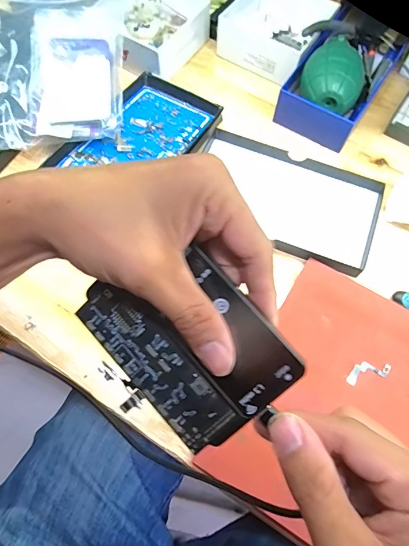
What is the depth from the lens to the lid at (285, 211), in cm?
36.7
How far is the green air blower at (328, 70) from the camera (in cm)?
39.0
